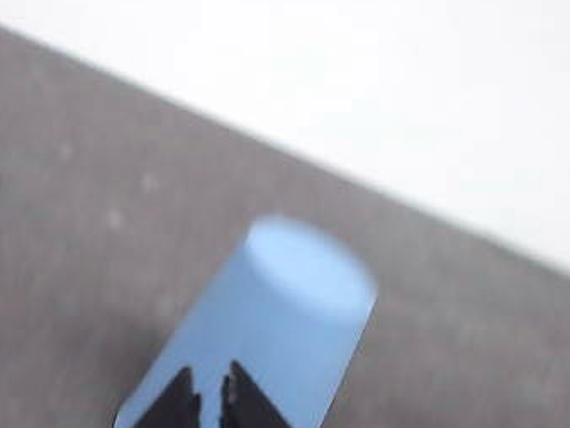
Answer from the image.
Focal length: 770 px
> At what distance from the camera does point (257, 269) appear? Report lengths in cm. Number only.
28.8
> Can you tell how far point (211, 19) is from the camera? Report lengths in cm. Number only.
70.7
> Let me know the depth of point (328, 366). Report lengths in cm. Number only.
29.5
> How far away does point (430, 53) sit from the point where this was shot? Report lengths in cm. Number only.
73.6
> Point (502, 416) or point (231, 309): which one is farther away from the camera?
point (502, 416)
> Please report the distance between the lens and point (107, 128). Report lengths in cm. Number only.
61.0
